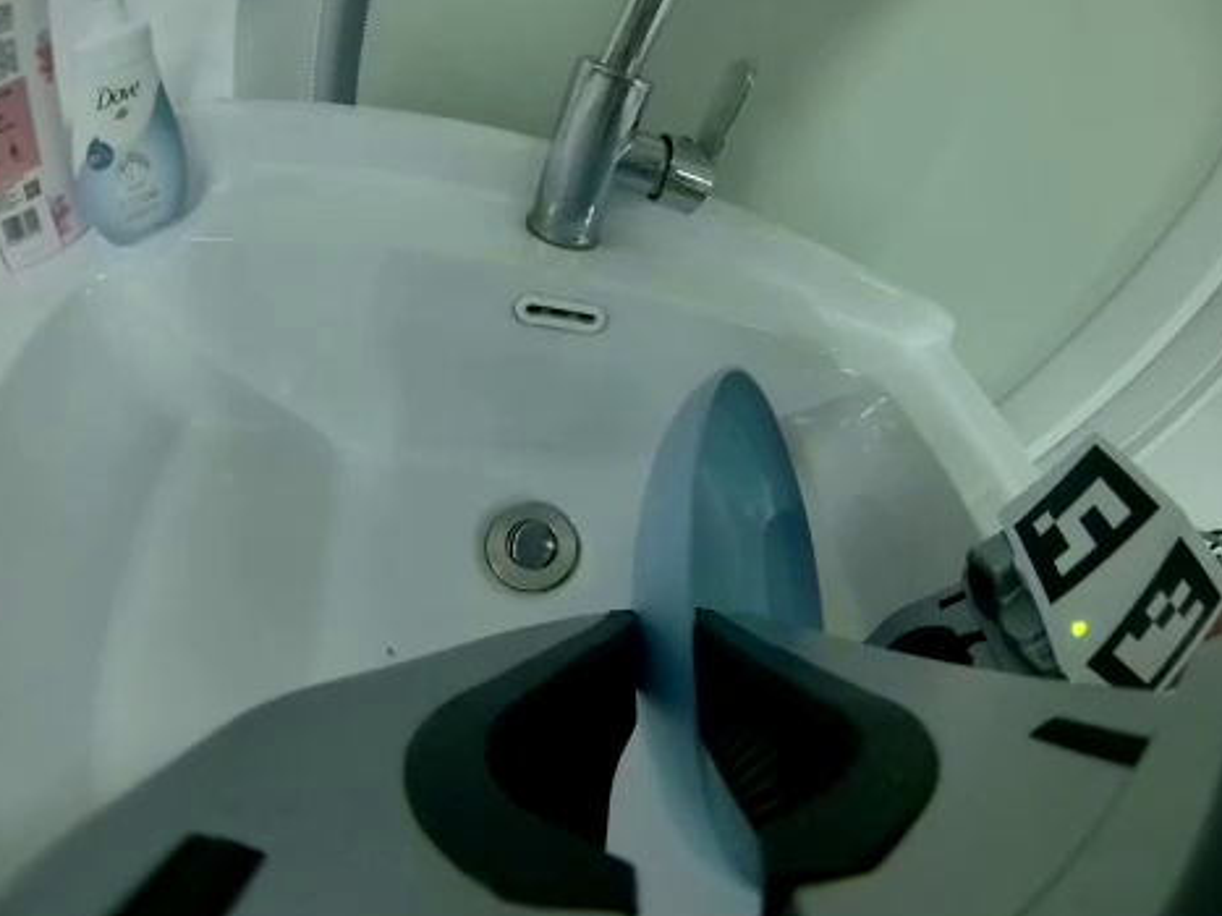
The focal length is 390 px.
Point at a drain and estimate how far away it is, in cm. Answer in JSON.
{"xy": [532, 548], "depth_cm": 25.0}
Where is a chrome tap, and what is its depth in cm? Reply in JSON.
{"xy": [595, 153], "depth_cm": 19.5}
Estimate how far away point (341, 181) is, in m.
0.19
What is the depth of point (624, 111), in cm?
18.2
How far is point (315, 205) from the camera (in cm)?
17.2
